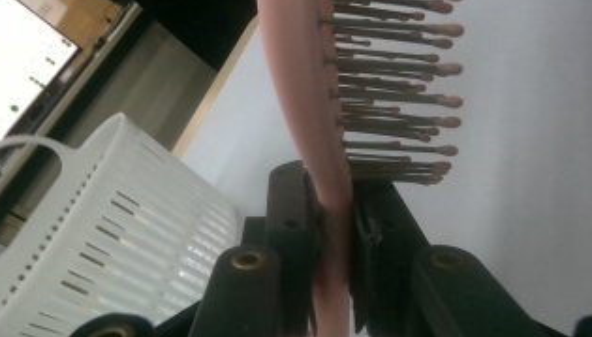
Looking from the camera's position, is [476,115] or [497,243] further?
[476,115]

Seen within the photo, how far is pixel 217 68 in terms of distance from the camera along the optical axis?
138.1 cm

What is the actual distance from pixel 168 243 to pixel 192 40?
122.2 cm

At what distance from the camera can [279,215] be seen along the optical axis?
0.081 metres

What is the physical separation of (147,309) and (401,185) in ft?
0.455

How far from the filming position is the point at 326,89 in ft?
0.241

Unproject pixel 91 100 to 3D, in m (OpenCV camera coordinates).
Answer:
(-0.678, -0.224, 1.332)

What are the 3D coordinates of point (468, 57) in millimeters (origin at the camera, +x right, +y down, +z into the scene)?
(88, -57, 211)

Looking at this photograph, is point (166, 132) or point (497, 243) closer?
point (497, 243)

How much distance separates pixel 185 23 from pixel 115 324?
1.363 metres

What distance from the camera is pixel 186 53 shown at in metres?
1.551

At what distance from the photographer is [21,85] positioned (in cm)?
151.9

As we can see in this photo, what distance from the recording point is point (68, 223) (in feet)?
0.582

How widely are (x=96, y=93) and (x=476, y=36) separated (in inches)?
54.01

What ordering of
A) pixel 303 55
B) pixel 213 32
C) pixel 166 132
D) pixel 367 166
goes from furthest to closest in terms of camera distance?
pixel 166 132, pixel 213 32, pixel 367 166, pixel 303 55

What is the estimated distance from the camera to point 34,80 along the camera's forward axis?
154.8 cm

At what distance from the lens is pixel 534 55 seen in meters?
0.182

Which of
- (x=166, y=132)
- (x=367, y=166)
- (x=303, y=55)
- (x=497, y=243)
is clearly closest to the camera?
(x=303, y=55)

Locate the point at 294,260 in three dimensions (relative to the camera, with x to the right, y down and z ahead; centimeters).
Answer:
(0.0, 1.7, 7.6)

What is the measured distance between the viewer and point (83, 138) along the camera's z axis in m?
1.331

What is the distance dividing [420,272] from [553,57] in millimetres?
154

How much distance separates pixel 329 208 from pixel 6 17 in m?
1.874

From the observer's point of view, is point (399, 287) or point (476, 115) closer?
point (399, 287)
